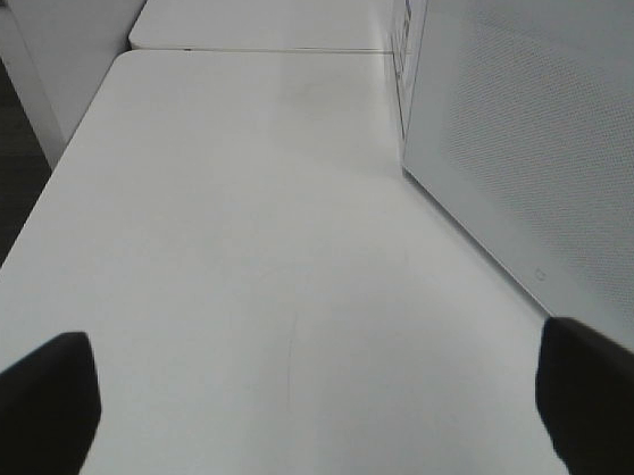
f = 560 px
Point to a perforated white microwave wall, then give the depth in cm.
[552, 136], 36cm
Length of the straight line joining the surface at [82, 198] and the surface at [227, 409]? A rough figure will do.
26cm.
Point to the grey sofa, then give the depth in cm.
Grey sofa not visible.
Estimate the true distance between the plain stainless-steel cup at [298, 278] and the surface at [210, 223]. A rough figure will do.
Plain stainless-steel cup not found.
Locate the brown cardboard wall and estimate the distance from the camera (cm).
Not visible.
